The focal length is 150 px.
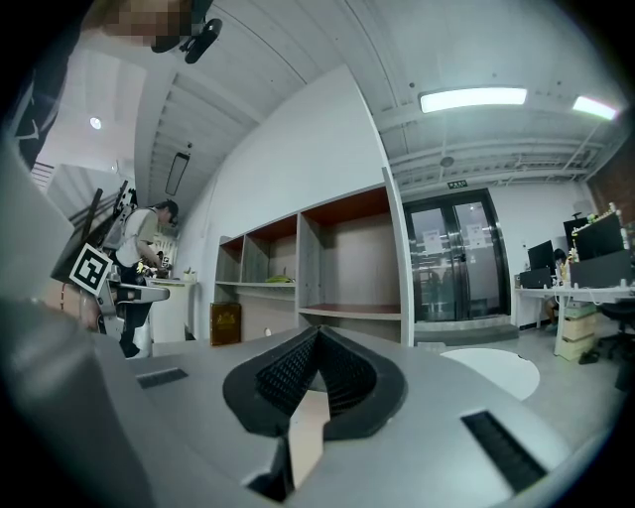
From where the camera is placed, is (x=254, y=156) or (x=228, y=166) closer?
(x=254, y=156)

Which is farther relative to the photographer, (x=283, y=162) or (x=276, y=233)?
(x=283, y=162)

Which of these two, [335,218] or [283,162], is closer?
[335,218]

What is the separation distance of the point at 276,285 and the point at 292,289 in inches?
4.88

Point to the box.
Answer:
(305,431)

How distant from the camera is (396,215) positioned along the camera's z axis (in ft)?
0.906

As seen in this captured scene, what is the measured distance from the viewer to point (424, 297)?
2362 millimetres

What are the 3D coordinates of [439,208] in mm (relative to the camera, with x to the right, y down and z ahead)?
(2374, -876, 2418)

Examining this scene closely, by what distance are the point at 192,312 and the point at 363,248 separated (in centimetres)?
199.8

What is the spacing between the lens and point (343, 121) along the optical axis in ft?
1.972

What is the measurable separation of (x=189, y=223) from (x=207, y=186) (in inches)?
38.77

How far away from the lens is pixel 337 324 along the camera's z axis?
1.431 feet

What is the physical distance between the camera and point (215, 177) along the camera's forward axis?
5.958 feet

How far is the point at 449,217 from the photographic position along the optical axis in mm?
2283

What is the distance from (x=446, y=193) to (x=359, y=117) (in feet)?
9.725

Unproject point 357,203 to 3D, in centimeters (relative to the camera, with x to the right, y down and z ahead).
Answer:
(10.5, -13.2, 38.1)

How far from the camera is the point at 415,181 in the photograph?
2.323 metres

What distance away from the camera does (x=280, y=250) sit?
65.0 cm
